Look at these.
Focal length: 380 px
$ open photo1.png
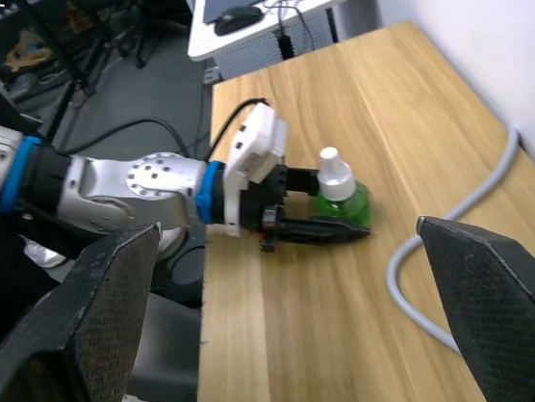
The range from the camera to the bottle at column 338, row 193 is 30.0 centimetres.
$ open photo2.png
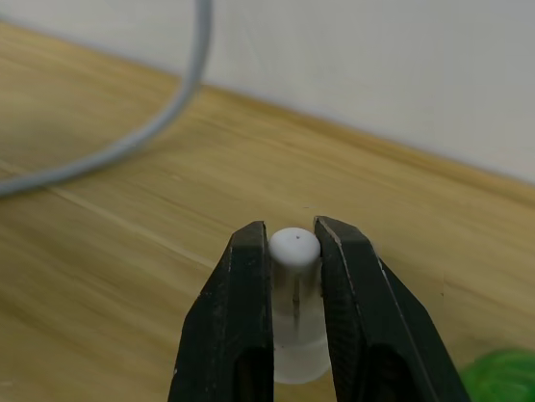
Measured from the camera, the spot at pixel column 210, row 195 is 16.4 centimetres away.
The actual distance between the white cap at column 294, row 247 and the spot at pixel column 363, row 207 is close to 8.3 centimetres.
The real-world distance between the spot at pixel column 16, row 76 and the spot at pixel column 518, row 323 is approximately 28.4 centimetres.
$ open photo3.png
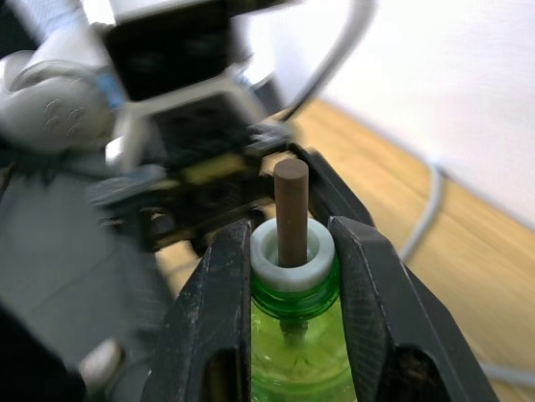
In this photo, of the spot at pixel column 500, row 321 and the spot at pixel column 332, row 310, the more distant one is the spot at pixel column 500, row 321.
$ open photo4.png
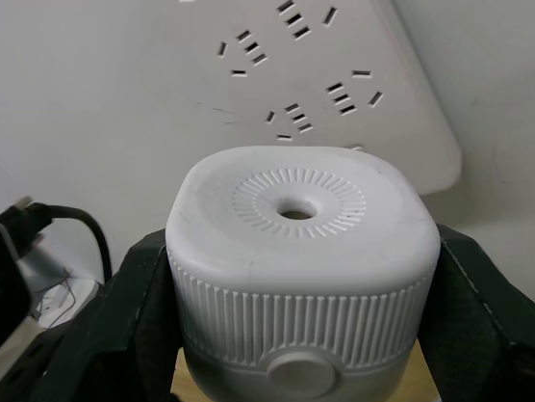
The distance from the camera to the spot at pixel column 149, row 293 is 6.6 centimetres.
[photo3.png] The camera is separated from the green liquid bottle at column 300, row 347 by 9.3 centimetres.
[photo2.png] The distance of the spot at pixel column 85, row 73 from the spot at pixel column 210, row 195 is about 12.8 centimetres.
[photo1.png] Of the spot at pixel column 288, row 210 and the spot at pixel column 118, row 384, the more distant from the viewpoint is the spot at pixel column 288, row 210.
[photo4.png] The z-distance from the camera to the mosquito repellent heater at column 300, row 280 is 6.3 centimetres.
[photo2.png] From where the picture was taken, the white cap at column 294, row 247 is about 8.9 centimetres away.
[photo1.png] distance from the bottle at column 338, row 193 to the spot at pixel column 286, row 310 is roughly 10.2 centimetres
